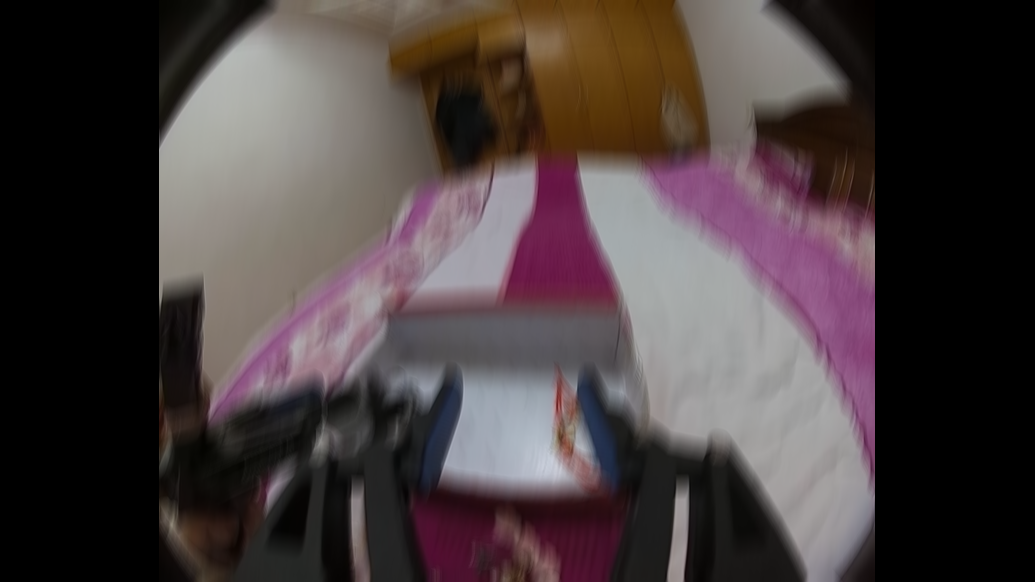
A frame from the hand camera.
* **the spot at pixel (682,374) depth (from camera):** 0.23 meters
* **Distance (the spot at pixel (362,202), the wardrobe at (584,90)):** 2.11 meters
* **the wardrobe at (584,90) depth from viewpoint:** 1.76 meters
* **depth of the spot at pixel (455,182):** 1.19 meters
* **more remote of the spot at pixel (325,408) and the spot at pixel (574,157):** the spot at pixel (574,157)
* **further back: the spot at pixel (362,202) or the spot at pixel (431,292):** the spot at pixel (362,202)
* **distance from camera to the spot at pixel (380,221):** 2.06 meters
